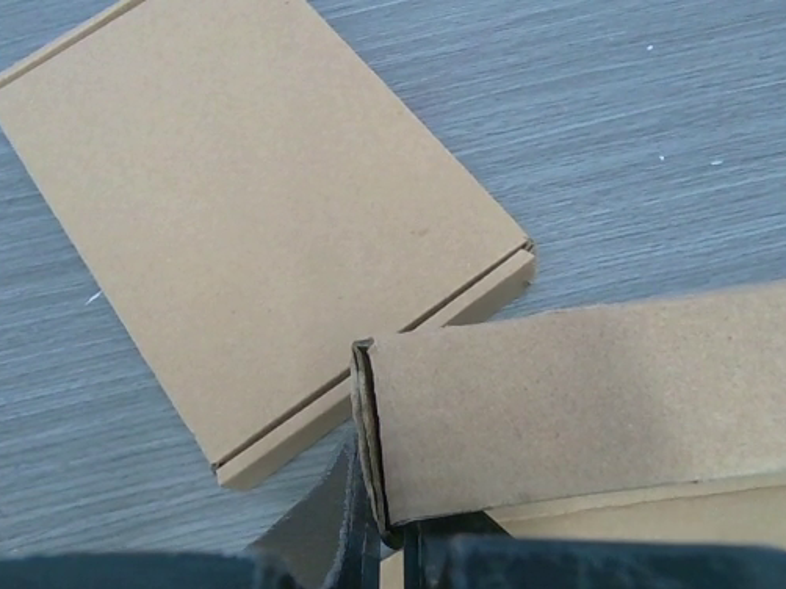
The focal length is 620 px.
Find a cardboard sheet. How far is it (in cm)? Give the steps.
Pixel: (254, 220)
Edges: (104, 293), (405, 107)
Span in the image = √((405 - 104)² + (293 - 107)²) = 354 px
Actual span ≈ 13.0 cm
Depth = focal length · actual span / span in the image = 620 · 13.0 / 354 = 22.8 cm
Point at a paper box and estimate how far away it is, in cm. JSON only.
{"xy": [638, 400], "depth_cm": 8.7}
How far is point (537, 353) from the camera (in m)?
0.091
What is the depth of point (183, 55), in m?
0.248
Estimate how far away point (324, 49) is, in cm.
24.3
